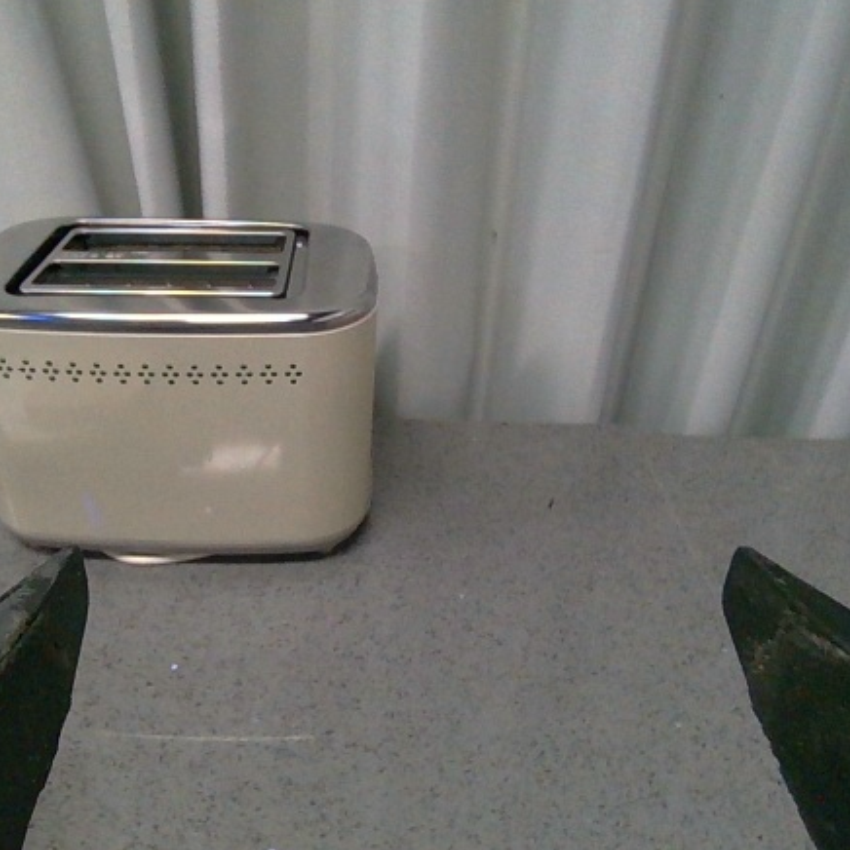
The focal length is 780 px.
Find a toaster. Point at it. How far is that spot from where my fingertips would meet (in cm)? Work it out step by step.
Where the fingertips would meet: at (387, 567), depth ~ 10.0 cm
Toaster: at (166, 375), depth ~ 42.7 cm
Ahead = object depth - fingertip depth = 42.7 - 10.0 = 32.7 cm
Right of the fingertips ~ -9.5 cm
Down from the fingertips ~ -3.2 cm
Total distance = sqrt(ahead**2 + right**2 + down**2) = sqrt(32.7**2 + (-9.5)**2 + (-3.2)**2) = 34.2 cm
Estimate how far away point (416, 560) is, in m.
0.511
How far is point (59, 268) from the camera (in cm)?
47.1
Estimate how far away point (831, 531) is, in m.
0.540
